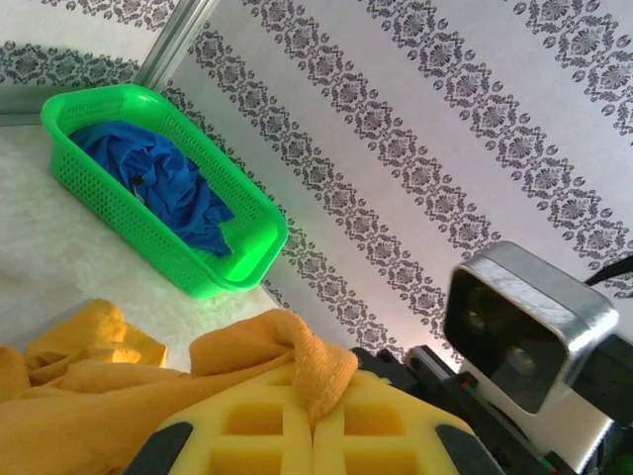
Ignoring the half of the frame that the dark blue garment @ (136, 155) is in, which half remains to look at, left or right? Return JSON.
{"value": "right"}
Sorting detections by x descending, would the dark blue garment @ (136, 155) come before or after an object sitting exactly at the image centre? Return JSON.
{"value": "after"}
